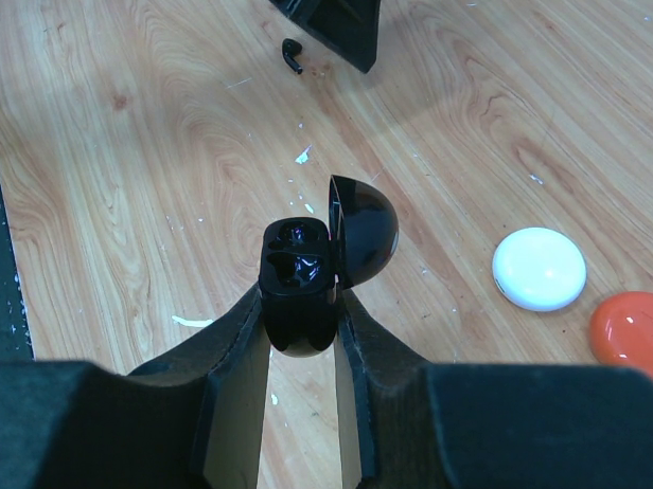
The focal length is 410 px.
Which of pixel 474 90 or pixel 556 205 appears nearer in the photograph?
pixel 556 205

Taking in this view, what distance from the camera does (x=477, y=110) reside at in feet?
0.97

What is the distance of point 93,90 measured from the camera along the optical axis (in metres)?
0.35

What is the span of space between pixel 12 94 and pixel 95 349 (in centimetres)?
26.4

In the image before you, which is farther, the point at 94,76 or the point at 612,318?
the point at 94,76

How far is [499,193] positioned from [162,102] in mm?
273

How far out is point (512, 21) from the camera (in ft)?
1.05

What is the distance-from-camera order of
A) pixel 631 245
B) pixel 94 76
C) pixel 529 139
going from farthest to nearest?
pixel 94 76 > pixel 529 139 > pixel 631 245

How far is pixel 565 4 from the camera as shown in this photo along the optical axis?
0.32 m

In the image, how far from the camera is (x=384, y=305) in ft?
0.84

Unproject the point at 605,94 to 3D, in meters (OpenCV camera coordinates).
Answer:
(0.195, -0.105, 0.286)

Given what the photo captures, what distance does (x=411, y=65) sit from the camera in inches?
12.49

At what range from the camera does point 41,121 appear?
13.73 inches

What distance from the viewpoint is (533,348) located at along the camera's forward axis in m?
0.23

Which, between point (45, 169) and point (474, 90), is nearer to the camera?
point (474, 90)

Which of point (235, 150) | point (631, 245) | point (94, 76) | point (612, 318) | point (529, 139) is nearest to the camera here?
point (612, 318)

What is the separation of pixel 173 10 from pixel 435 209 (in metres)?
0.31

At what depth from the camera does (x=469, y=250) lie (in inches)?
10.24

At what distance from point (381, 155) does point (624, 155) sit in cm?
15.9

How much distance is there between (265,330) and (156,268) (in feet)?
0.63

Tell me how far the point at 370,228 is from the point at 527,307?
163mm

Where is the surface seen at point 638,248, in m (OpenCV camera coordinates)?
(0.187, 0.002, 0.247)

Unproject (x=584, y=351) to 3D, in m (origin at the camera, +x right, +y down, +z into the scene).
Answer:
(0.144, 0.060, 0.231)
